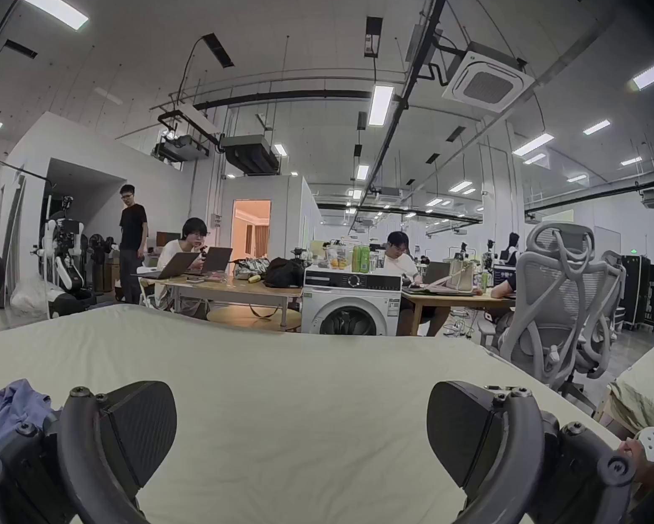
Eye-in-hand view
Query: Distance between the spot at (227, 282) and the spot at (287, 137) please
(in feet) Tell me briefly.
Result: 24.9 feet or so.
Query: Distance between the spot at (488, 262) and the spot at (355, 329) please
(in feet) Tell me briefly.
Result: 15.0 feet or so.
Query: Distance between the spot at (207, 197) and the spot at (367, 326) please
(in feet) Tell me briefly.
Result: 19.1 feet or so.
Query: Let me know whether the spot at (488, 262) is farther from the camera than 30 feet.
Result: Nope
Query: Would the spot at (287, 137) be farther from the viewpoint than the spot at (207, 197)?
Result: Yep
